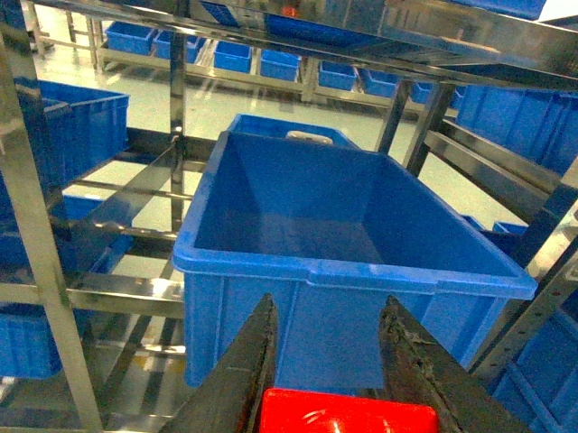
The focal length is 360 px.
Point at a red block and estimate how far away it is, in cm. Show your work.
Location: (348, 411)
Endpoints: (262, 410), (433, 410)
Size in the image = 433 - 262 = 171 px
True size ≈ 3.3 cm
Depth = focal length · true size / size in the image = 360 · 3.3 / 171 = 6.9 cm
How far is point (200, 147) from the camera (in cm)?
115.3
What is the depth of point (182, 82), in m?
1.025
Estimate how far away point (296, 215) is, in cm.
80.6
